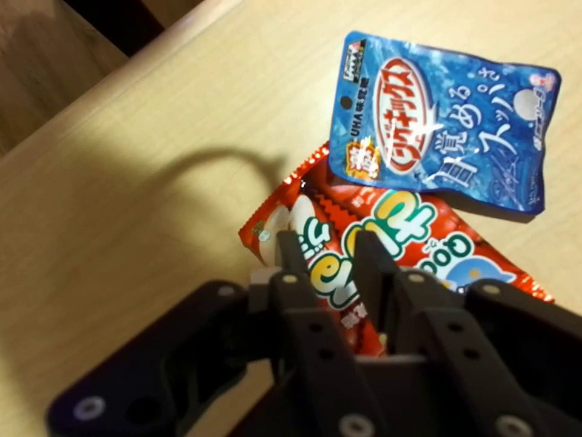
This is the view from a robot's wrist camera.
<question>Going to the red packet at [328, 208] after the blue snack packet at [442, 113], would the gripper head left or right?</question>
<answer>Left</answer>
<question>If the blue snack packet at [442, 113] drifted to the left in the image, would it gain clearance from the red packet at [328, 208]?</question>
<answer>No</answer>
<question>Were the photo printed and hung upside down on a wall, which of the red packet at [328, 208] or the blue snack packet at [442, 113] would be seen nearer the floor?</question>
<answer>The blue snack packet</answer>
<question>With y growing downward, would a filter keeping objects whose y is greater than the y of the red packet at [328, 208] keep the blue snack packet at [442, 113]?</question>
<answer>No</answer>
